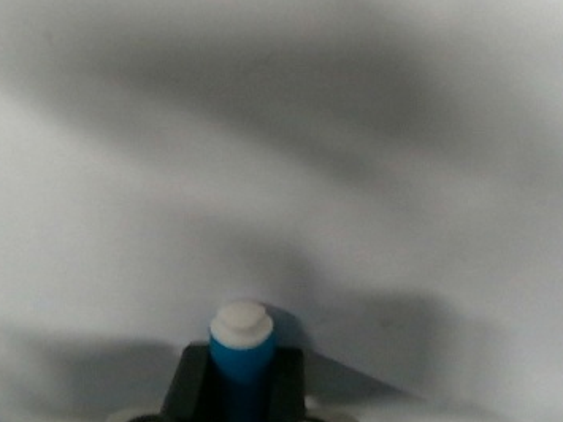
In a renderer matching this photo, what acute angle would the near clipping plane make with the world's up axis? 69°.
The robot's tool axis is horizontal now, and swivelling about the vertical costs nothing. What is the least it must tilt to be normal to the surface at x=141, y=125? 90°.
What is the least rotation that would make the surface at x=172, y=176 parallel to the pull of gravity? 90°.
